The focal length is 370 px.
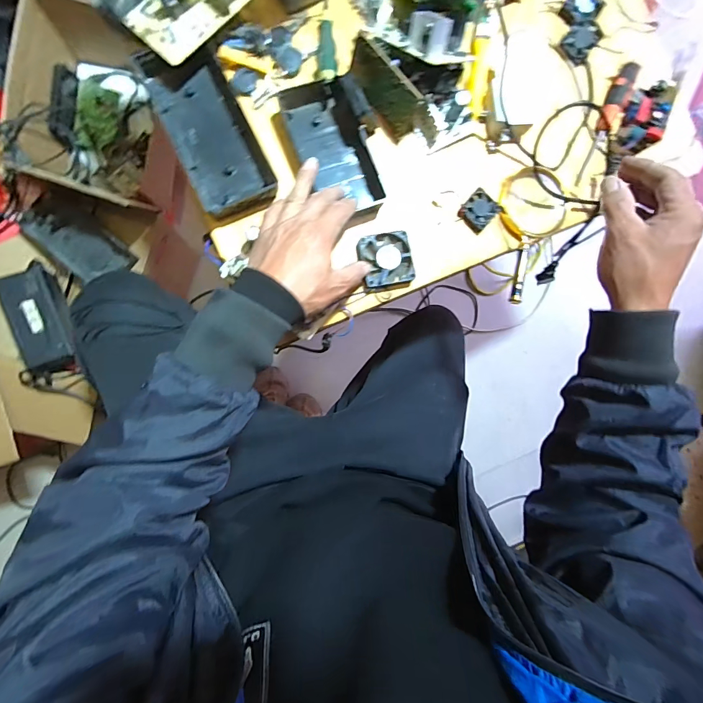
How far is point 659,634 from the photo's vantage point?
0.797 feet

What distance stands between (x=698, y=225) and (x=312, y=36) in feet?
1.48

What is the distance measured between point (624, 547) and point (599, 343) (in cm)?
18.4

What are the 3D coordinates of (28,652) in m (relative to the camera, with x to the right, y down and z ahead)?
(-0.159, 0.148, 0.184)

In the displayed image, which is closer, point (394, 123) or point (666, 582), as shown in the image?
point (666, 582)

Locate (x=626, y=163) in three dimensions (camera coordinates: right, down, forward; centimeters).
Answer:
(26.9, -18.4, 36.5)

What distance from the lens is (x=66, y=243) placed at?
2.101ft

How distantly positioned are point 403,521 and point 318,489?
4.72 inches

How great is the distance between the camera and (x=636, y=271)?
0.34 m

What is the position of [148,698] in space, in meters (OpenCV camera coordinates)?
(-0.105, 0.179, 0.192)

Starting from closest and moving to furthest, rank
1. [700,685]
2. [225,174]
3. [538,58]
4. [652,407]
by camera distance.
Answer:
[700,685], [652,407], [225,174], [538,58]

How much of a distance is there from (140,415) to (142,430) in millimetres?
11

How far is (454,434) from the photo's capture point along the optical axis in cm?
60.4

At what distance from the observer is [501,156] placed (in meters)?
0.47

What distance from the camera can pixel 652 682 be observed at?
204 millimetres

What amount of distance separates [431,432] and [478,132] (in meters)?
0.41

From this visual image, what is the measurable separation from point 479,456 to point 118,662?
96.4 centimetres

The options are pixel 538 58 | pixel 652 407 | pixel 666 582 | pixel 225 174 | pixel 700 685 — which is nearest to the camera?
pixel 700 685

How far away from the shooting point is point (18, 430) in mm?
638

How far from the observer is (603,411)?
13.93 inches

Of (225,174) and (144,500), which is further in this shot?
(225,174)

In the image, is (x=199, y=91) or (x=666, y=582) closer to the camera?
(x=666, y=582)

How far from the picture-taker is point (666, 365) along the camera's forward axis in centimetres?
34.4
